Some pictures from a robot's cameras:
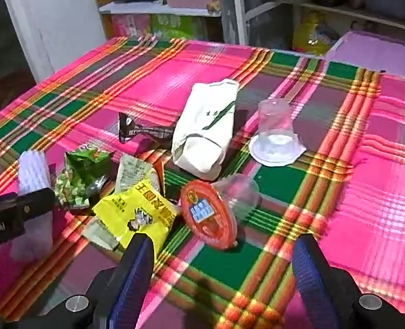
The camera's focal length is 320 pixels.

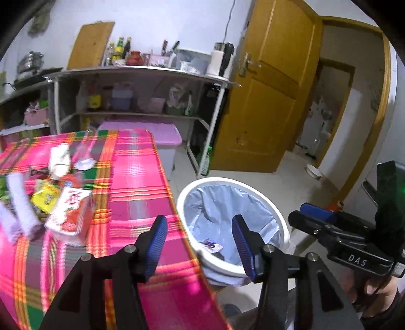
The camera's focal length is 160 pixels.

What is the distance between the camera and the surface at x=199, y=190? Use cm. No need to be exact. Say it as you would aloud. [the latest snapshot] thirty-five centimetres
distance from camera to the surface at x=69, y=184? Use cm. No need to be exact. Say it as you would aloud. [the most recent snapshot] seventeen centimetres
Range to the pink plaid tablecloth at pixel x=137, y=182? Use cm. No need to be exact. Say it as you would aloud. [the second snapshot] twenty-six centimetres
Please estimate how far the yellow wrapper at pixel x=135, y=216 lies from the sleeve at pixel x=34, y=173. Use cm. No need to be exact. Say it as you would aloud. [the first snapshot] twelve centimetres
